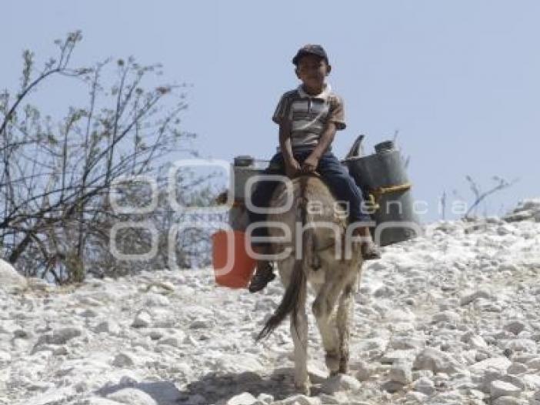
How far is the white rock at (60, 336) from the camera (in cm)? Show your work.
Edges: (38, 341), (82, 331)
Actual size ~ 35.2 cm
Apparent size = sqrt((82 - 38)**2 + (341 - 331)**2) = 45 px
Focal length ~ 2260 px
Distance from the camera = focal length * actual size / apparent size = 2260 * 35.2 / 45 = 1767.8 cm
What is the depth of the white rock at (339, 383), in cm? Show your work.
Edges: (322, 386), (360, 383)
Actual size ~ 24.9 cm
Apparent size = sqrt((360 - 322)**2 + (386 - 383)**2) = 38 px
Distance from the camera = focal length * actual size / apparent size = 2260 * 24.9 / 38 = 1480.9 cm
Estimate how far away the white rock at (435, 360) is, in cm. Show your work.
Edges: (415, 358), (458, 365)
Actual size ~ 28.6 cm
Apparent size = sqrt((458 - 415)**2 + (365 - 358)**2) = 44 px
Distance from the camera = focal length * actual size / apparent size = 2260 * 28.6 / 44 = 1469.0 cm
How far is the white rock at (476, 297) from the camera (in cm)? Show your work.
Edges: (459, 302), (490, 293)
Actual size ~ 29.7 cm
Apparent size = sqrt((490 - 459)**2 + (302 - 293)**2) = 32 px
Distance from the camera = focal length * actual size / apparent size = 2260 * 29.7 / 32 = 2097.6 cm
